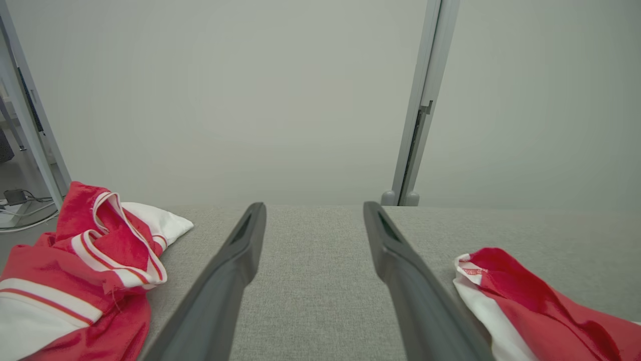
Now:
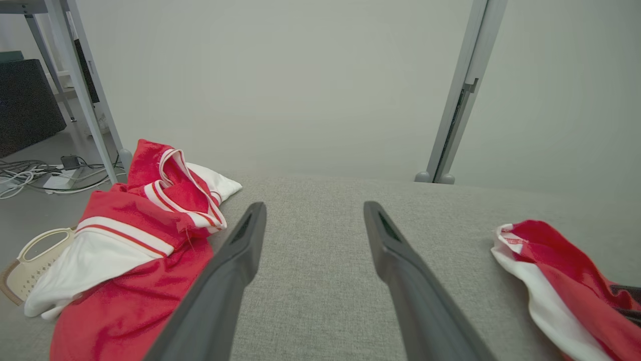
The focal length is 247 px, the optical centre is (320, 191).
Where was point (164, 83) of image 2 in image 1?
[115, 112]
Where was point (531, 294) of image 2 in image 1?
[491, 336]
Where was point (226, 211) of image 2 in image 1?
[172, 256]
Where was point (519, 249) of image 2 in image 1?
[478, 281]
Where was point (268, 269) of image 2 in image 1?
hidden
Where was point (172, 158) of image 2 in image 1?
[107, 202]
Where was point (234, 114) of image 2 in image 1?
[192, 141]
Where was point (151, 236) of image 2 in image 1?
[76, 299]
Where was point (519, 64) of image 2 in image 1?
[469, 86]
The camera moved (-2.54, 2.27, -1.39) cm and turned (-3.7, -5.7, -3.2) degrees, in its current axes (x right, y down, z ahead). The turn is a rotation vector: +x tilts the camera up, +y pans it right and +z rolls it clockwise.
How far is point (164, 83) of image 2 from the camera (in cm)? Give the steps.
In image 1: (115, 112)
Lens distortion: too large to triangulate
Estimated depth ≈ 68.0 cm
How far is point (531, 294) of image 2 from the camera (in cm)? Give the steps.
In image 1: (491, 336)
Lens distortion: too large to triangulate
Estimated depth ≈ 18.8 cm
